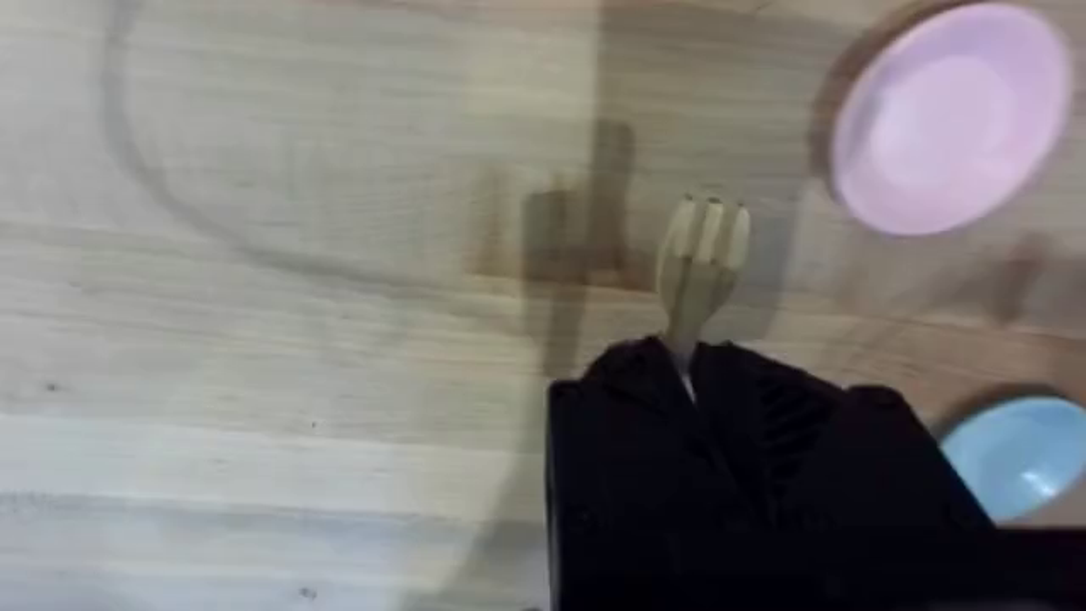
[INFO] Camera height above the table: 8.9 inches
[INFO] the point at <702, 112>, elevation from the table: 0.0 inches
